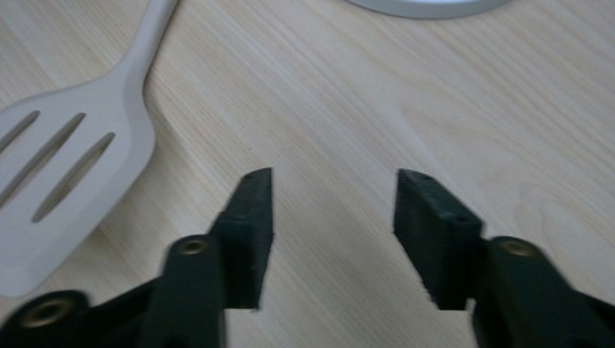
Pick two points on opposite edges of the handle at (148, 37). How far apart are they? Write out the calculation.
Real span ≈ 1.2 cm
Edges: (137, 32), (158, 41)
Span in the image = √((158 − 137)² + (41 − 32)²) = 23 px
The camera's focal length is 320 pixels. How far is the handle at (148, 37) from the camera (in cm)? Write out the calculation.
Distance = focal length × real span ÷ span in the image = 320 × 1.2 ÷ 23 = 16.7 cm
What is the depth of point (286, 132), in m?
0.17
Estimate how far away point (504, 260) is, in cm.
6.2
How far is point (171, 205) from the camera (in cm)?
16.2
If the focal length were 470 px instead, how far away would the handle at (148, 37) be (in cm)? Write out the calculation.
Distance = focal length × real span ÷ span in the image = 470 × 1.2 ÷ 23 = 24.5 cm
